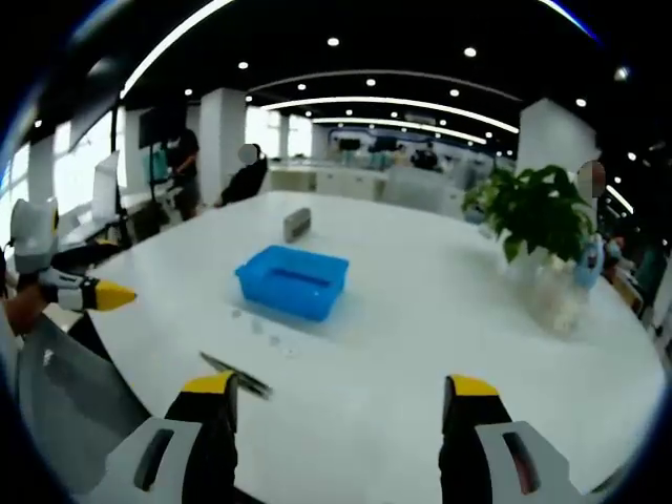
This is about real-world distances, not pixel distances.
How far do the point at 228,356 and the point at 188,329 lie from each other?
0.097m

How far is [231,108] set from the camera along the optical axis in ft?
9.122

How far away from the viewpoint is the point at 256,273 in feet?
1.314

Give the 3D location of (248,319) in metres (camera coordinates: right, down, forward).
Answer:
(-0.143, 0.083, 0.325)

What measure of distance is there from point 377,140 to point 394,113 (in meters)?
0.823

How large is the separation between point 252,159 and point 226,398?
2.046 meters

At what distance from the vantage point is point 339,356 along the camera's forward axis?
0.279 meters

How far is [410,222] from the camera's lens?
0.838m

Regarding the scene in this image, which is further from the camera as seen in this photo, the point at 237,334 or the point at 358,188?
the point at 358,188

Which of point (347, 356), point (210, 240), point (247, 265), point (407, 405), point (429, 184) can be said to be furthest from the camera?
point (429, 184)

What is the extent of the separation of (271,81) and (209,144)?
5.184ft

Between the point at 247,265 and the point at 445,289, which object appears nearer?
the point at 247,265

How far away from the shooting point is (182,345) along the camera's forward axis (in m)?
0.254

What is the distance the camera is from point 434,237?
0.702 meters

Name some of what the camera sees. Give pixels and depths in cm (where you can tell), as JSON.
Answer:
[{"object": "potted plant", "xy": [534, 216]}, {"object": "blue rectangular container", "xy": [294, 278], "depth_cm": 42.9}]

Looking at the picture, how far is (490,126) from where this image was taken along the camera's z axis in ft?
11.217

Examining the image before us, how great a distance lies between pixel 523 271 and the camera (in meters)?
0.468

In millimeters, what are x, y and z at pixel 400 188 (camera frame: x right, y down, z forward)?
(463, -594, 1558)
